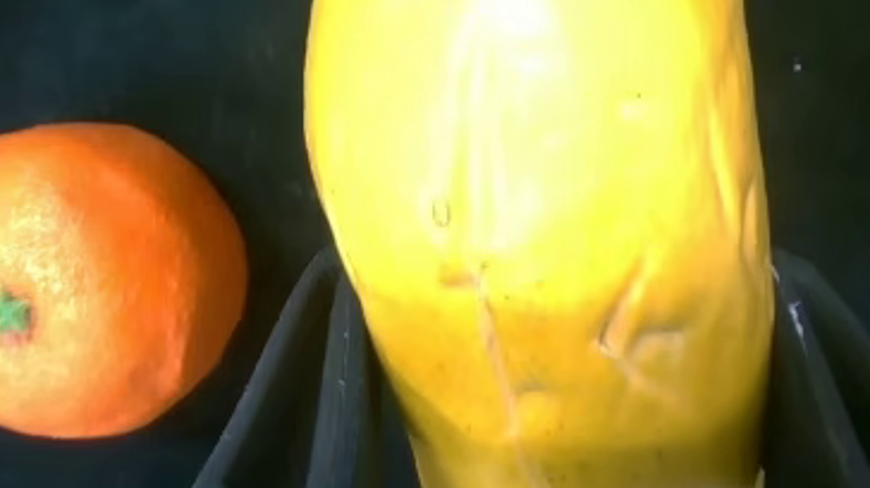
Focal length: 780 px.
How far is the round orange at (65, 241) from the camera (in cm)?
17.3
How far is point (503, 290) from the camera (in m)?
0.093
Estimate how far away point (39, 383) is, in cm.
16.6
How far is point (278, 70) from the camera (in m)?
0.195
